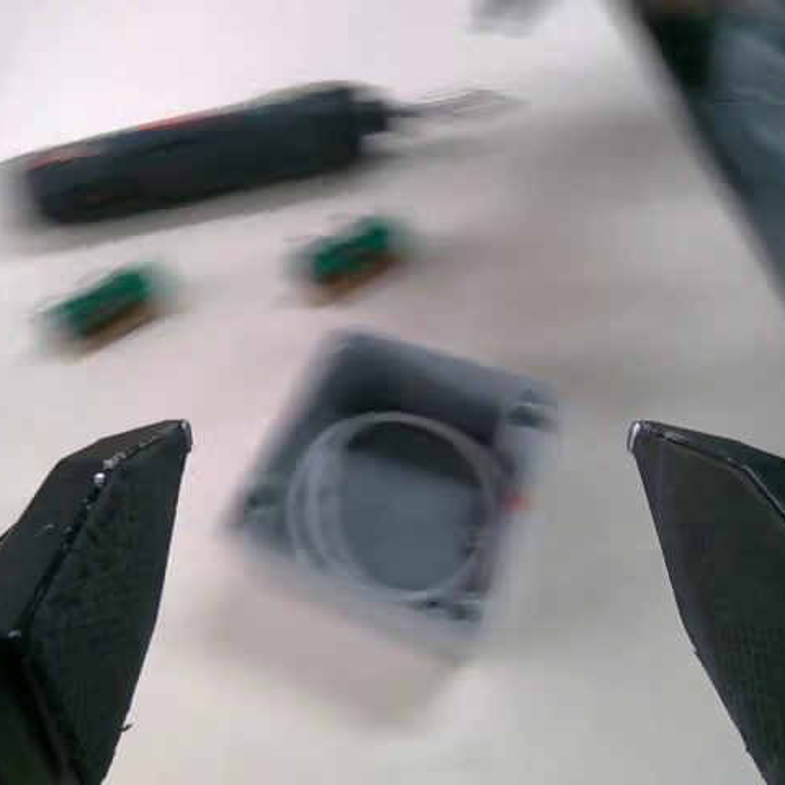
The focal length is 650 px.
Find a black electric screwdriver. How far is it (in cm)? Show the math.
Location: (306, 131)
Edges: (240, 107), (256, 186)
Size in pixels = sqrt((256 - 240)**2 + (186 - 107)**2) = 81 px
Actual size ~ 3.3 cm
Depth = focal length * actual size / size in pixels = 650 * 3.3 / 81 = 26.5 cm
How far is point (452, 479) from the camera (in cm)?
20.6
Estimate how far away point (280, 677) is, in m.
0.179
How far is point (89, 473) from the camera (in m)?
0.073
